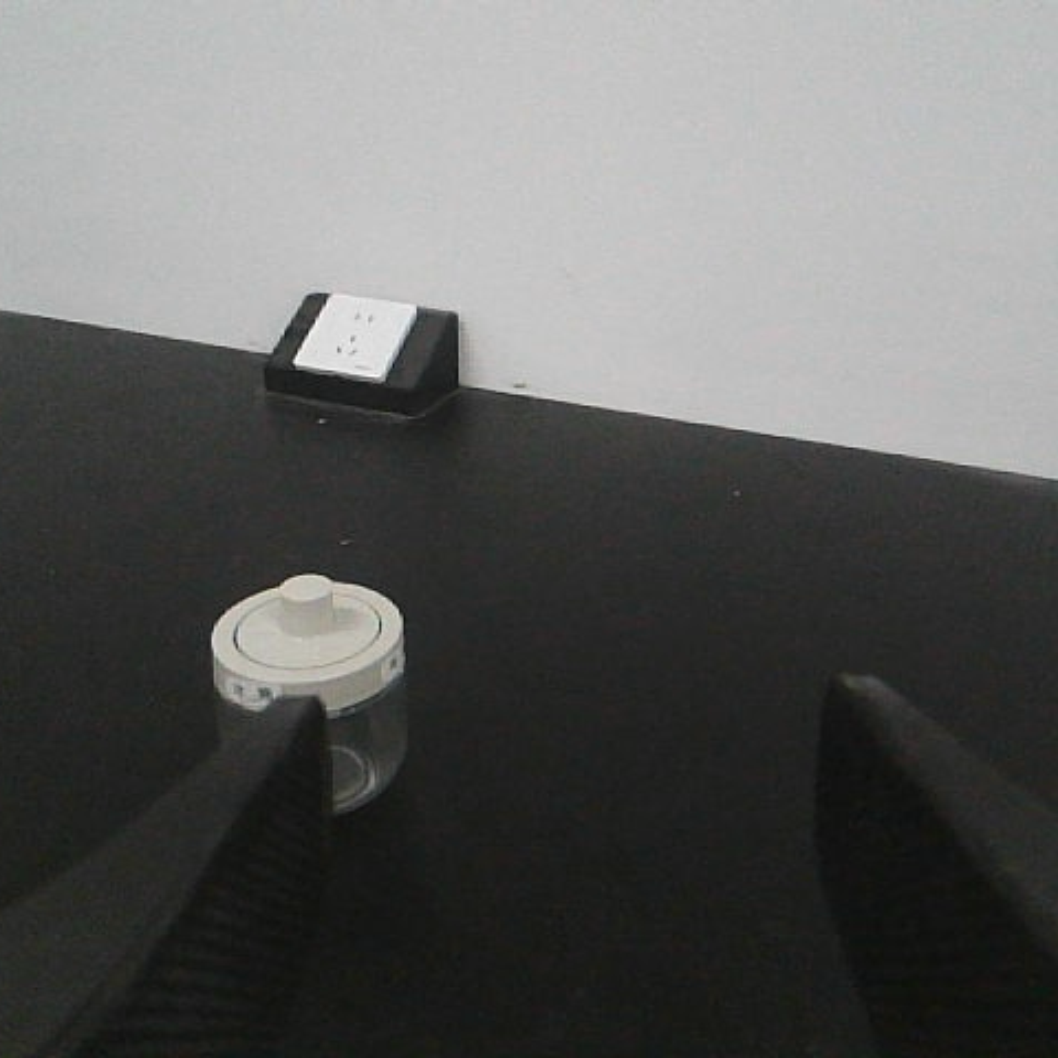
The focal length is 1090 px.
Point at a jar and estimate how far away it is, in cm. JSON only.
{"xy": [318, 638], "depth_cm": 46.4}
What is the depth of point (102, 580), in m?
0.667
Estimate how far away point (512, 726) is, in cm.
55.0
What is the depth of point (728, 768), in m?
0.526
